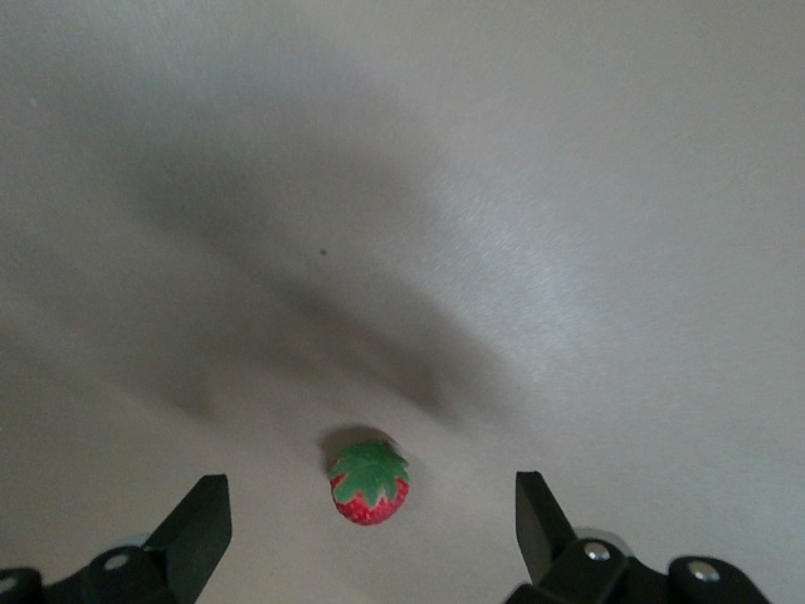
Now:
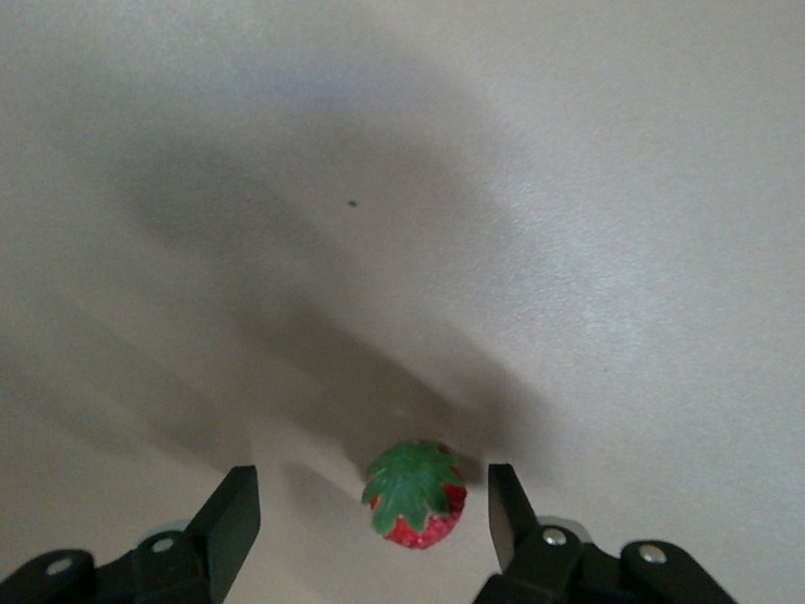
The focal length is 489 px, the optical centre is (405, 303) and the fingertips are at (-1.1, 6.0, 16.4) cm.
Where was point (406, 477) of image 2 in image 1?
[362, 468]
